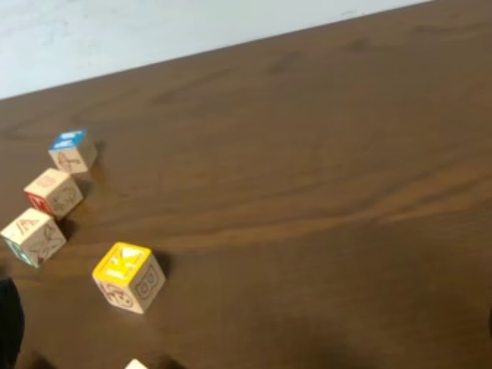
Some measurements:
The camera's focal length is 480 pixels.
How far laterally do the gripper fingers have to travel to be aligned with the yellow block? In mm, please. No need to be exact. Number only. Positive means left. 81
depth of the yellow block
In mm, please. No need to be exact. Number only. 305
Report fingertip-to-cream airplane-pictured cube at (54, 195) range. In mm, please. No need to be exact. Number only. 332
